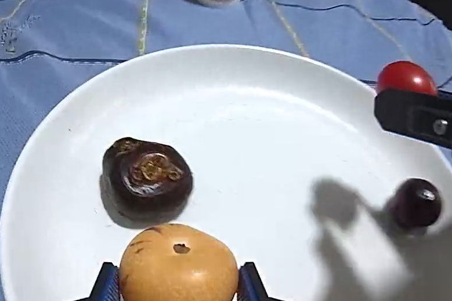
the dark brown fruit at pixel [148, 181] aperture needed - 43 mm
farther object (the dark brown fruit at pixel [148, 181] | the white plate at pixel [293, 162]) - The white plate
